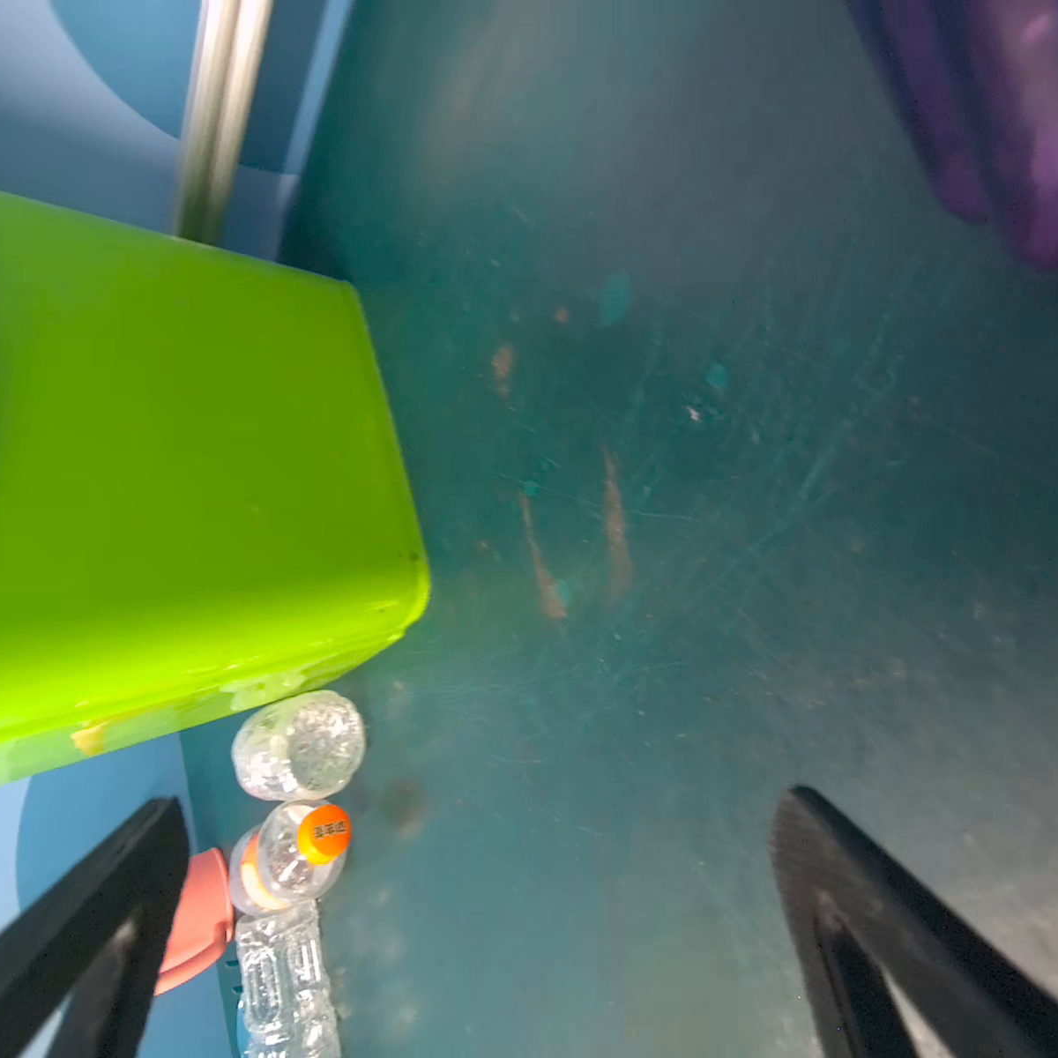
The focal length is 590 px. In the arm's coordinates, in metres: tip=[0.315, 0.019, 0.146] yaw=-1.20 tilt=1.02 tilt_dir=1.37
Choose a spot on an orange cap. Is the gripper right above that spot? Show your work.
Orange cap: at (324, 831)
Where the gripper would land: (825, 668)
Error right in the image: about -0.284 m
Error up in the image: about -0.156 m
Image right, in the arm's axes = (cos(yaw), sin(yaw)) = (cos(-1.20), sin(-1.20)) = (0.362, -0.932)
Image up, in the arm's axes = (-sin(yaw), cos(yaw)) = (0.932, 0.362)
Move = error right * image right + error up * image up = -0.284 * (0.362, -0.932) + (-0.156) * (0.932, 0.362) = (-0.248, 0.208) m
Target = tip + move = (0.315, 0.019) + (-0.248, 0.208) = (0.067, 0.227) m
Length of the move = sqrt((-0.248)^2 + 0.208^2) = 0.324 m
Lined up (within 0.02 m)? 0.324 >= 0.02, so no
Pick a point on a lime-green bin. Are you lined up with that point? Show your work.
Lime-green bin: at (182, 548)
Where the gripper would land: (825, 668)
Error right in the image: about -0.209 m
Error up in the image: about 0.025 m
Image right, in the arm's axes = (cos(yaw), sin(yaw)) = (cos(-1.20), sin(-1.20)) = (0.362, -0.932)
Image up, in the arm's axes = (-sin(yaw), cos(yaw)) = (0.932, 0.362)
Move = error right * image right + error up * image up = -0.209 * (0.362, -0.932) + 0.025 * (0.932, 0.362) = (-0.052, 0.204) m
Target = tip + move = (0.315, 0.019) + (-0.052, 0.204) = (0.263, 0.223) m
Length of the move = sqrt((-0.052)^2 + 0.204^2) = 0.211 m
Lined up (within 0.02 m)? 0.211 >= 0.02, so no
